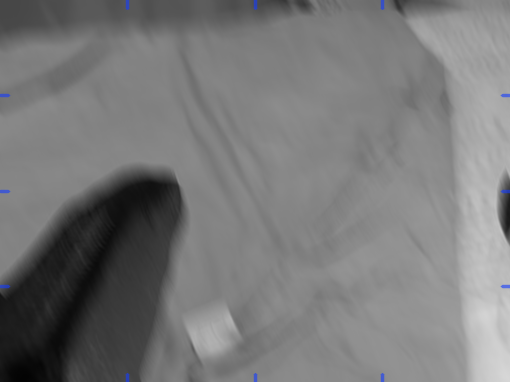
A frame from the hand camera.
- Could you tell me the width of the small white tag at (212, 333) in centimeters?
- 3.6 centimetres
